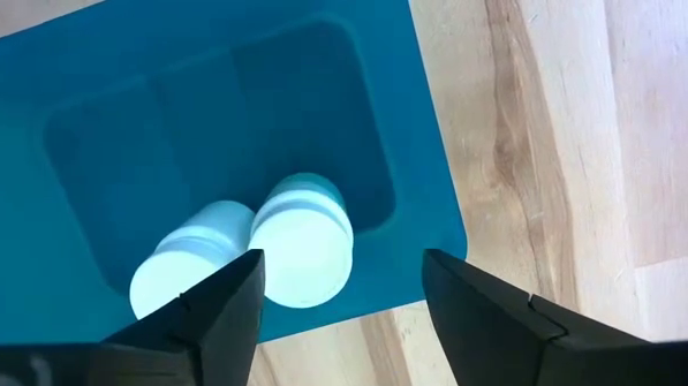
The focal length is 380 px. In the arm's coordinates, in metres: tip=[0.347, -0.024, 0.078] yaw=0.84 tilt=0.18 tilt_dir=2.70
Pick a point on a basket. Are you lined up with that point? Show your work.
Basket: at (90, 92)
Where the gripper would land: (352, 251)
Offset right in the picture ≈ -0.129 m
Offset up in the picture ≈ 0.059 m
Picture right, in the arm's axes = (cos(yaw), sin(yaw)) = (cos(0.84), sin(0.84)) = (0.667, 0.745)
Picture up, in the arm's axes = (-sin(yaw), cos(yaw)) = (-0.745, 0.667)
Move = offset right × picture right + offset up × picture up = -0.129 × (0.667, 0.745) + 0.059 × (-0.745, 0.667) = (-0.130, -0.057) m
Goal = tip + move = (0.347, -0.024) + (-0.130, -0.057) = (0.217, -0.081) m
Length of the move = √((-0.130)² + (-0.057)²) = 0.142 m
Lined up (within 0.02 m)? 0.142 ≥ 0.02, so no
